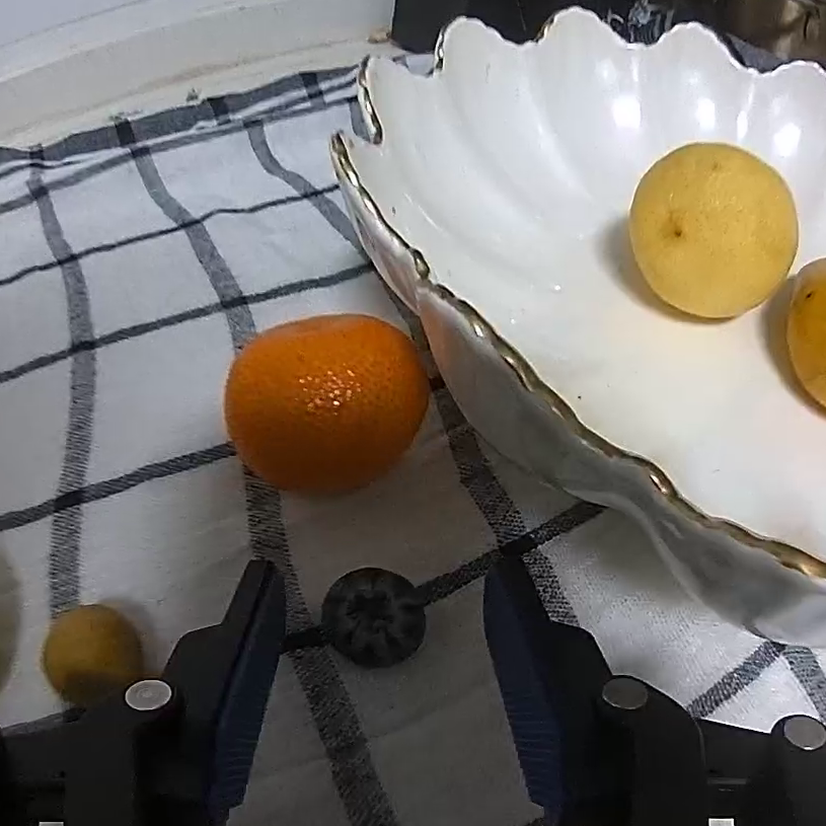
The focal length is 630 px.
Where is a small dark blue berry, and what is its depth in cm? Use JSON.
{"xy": [375, 617], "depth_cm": 12.2}
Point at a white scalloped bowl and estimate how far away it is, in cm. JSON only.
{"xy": [507, 192], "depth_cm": 21.3}
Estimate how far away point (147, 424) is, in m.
0.173
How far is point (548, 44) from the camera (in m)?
0.222
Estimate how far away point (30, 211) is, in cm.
25.7
